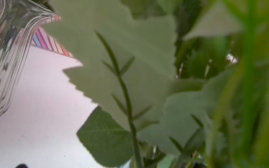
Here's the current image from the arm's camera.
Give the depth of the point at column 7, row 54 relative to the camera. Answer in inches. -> Estimated at 10.9 inches.
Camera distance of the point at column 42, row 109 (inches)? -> Its depth is about 16.9 inches.
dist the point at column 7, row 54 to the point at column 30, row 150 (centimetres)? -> Roughly 15.8 centimetres.
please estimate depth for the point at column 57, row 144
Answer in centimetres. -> The point at column 57, row 144 sits about 39.5 centimetres away.
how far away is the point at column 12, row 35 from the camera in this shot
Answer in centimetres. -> About 26.2 centimetres from the camera.
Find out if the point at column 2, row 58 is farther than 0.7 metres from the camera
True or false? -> False
